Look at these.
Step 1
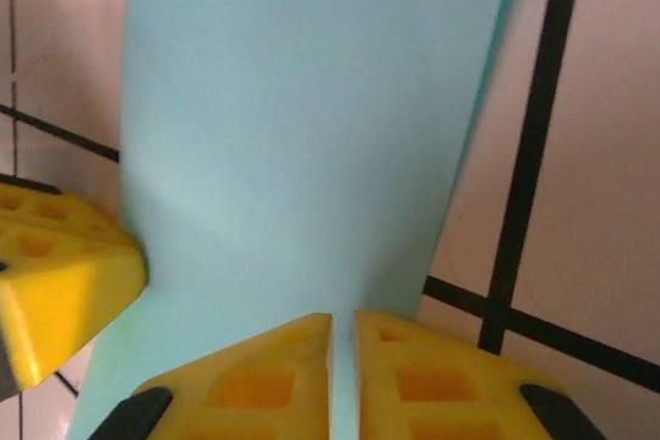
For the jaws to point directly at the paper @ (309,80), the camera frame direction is up.
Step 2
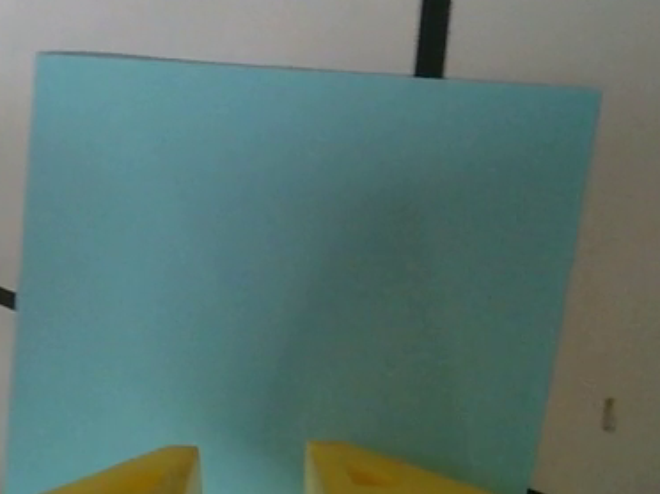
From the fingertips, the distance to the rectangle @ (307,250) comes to 3.1 centimeters.
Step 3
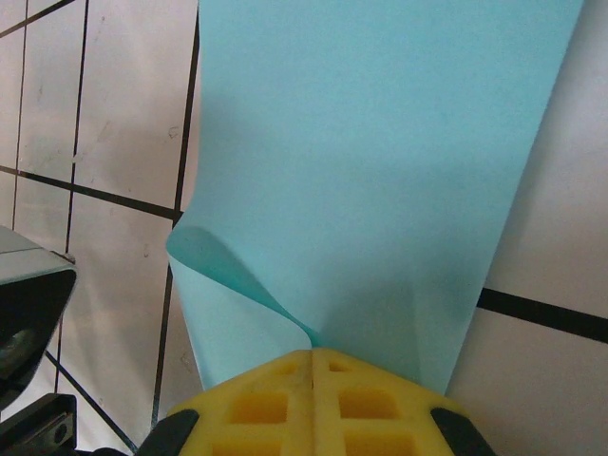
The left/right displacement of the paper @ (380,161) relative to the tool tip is 1.6 centimeters to the right.
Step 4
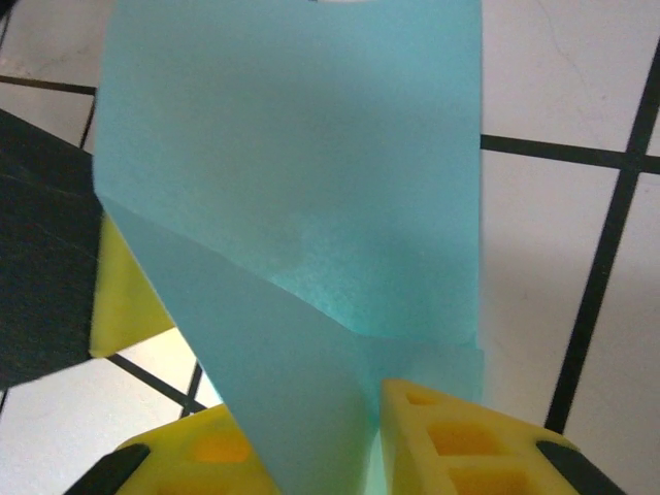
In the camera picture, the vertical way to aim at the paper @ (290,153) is up.
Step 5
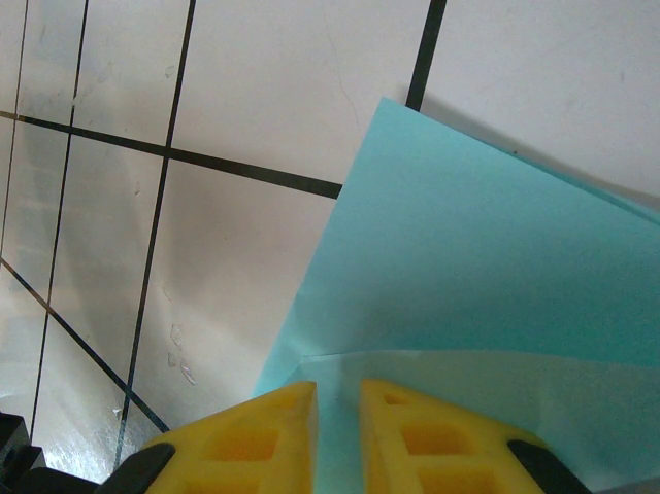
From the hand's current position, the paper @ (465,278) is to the right.
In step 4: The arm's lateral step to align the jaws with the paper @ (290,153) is 1.4 centimeters to the left.
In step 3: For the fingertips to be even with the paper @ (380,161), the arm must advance 1.7 centimeters.
